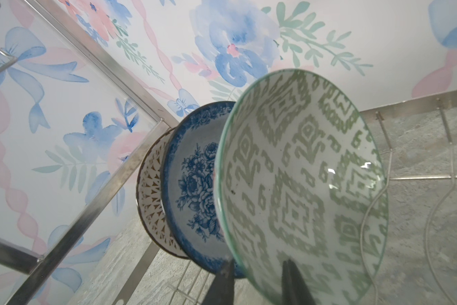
fingertips to the white lattice bowl near 150,193, forward component along the tool axis only? No need to be exact.
Around 83 millimeters
side-to-side offset of the white lattice bowl near 150,193 from fingertips
No need to be exact.
Left 89 millimeters
The blue floral bowl near 192,186 is on the left or the right of the end effector?
Left
